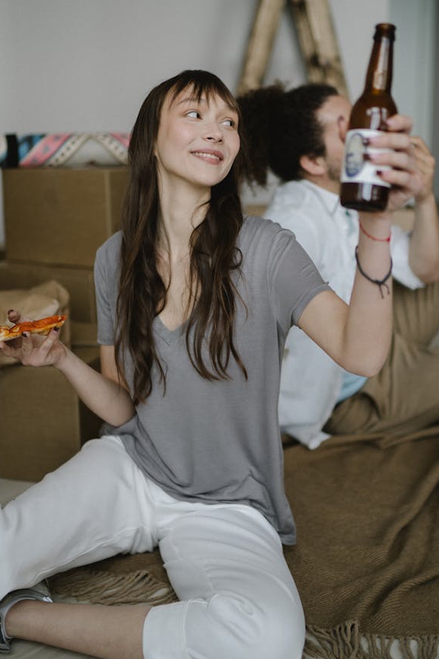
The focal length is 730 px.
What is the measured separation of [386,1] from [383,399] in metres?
1.80

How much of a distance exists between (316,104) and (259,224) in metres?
0.74

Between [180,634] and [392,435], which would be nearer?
[180,634]

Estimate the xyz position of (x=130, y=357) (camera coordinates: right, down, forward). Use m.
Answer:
(-0.15, 0.05, 1.23)

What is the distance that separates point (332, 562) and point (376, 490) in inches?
12.8

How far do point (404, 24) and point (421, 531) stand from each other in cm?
534

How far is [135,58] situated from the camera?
2863mm

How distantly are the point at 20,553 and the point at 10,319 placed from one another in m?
0.36

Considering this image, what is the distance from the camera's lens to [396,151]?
0.82 m

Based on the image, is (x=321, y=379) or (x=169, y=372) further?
(x=321, y=379)

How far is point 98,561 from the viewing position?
1364 millimetres

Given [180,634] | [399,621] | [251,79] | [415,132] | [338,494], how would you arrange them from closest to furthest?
[180,634], [399,621], [338,494], [251,79], [415,132]

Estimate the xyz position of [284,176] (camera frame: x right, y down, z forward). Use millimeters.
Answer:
(171, -403, 1918)

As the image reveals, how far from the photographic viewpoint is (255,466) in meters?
1.21

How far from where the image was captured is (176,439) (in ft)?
3.97

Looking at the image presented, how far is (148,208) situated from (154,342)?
22cm

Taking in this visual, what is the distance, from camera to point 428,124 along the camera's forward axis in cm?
611

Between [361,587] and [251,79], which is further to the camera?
[251,79]

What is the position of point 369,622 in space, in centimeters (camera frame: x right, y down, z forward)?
(24, 47, 118)

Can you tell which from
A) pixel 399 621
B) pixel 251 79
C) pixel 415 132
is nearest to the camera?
pixel 399 621

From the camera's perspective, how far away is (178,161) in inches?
44.5

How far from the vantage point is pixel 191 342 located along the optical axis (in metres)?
1.17

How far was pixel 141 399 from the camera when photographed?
4.05 ft
